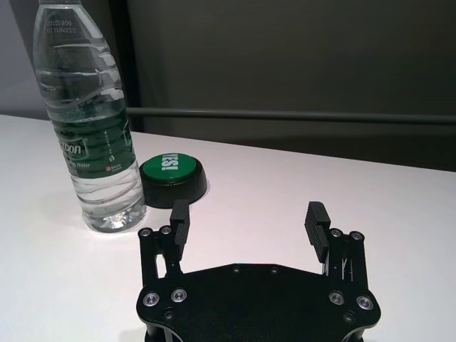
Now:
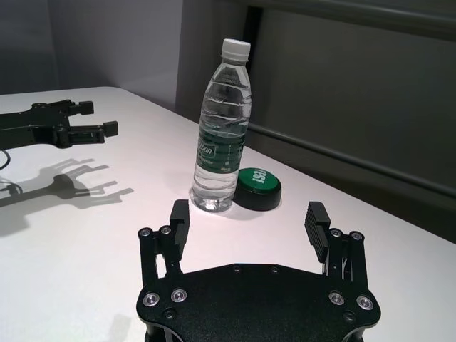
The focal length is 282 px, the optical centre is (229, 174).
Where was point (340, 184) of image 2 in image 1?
[267, 144]
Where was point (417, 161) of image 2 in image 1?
[329, 98]
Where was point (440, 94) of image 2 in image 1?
[331, 24]
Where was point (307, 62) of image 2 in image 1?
[192, 24]
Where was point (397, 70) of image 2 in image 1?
[284, 10]
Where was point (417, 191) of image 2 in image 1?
[338, 127]
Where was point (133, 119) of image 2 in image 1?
out of view
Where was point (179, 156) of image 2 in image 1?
[62, 172]
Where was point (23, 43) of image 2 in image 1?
out of view
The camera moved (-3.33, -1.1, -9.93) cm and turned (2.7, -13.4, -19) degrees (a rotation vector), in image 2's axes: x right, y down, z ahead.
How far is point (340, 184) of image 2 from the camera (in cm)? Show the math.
Match in image 1: (267, 144)
Lens distortion: small
With the camera's turn undone = (267, 144) rotated by (-2.7, 13.4, 19) degrees = (342, 182)
Parallax in x = 342 - 340 = 2 px, too small to triangulate
Estimated depth ≈ 103.6 cm
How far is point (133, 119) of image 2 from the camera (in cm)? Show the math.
Match in image 1: out of view, so can't triangulate
Estimated depth ≈ 66.0 cm
